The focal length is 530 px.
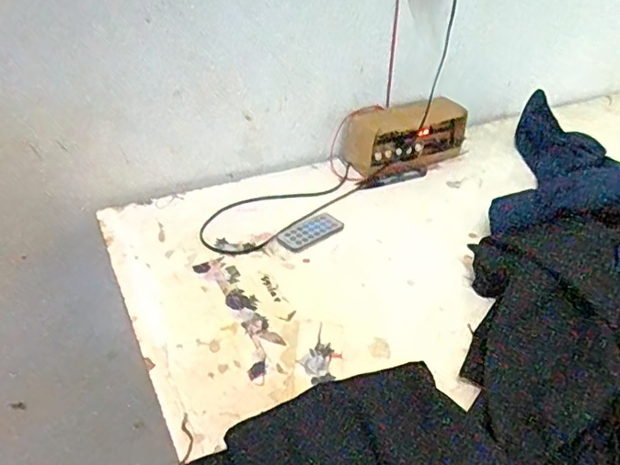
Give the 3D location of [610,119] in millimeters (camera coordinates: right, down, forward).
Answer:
(552, -209, 968)

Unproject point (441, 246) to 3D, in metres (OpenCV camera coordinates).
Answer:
(0.163, 0.018, 0.655)

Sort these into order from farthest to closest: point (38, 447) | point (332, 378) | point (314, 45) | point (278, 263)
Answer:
point (38, 447) → point (314, 45) → point (278, 263) → point (332, 378)

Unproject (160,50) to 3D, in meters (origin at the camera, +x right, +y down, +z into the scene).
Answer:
(-0.177, -0.217, 0.625)

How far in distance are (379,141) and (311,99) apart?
11.7 cm

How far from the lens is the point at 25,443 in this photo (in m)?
0.884

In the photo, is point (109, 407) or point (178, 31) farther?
point (109, 407)

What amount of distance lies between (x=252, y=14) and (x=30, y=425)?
0.732 m

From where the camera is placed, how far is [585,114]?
38.43 inches

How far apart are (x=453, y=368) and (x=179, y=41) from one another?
0.482 m

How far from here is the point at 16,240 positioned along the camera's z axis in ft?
2.125

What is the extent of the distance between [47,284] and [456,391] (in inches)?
22.37

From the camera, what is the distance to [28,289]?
2.348 feet

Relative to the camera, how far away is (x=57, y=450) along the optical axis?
3.058 feet

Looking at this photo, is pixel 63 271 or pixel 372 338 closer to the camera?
pixel 372 338

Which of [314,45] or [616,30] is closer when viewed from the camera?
[314,45]

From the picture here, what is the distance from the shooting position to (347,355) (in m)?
0.512

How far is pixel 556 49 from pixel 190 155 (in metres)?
0.674

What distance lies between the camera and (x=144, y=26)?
1.959ft

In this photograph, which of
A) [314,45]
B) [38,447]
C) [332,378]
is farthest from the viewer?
[38,447]

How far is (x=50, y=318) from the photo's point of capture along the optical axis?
0.771 metres

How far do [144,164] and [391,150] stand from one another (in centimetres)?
35.0

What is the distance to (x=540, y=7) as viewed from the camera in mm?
874
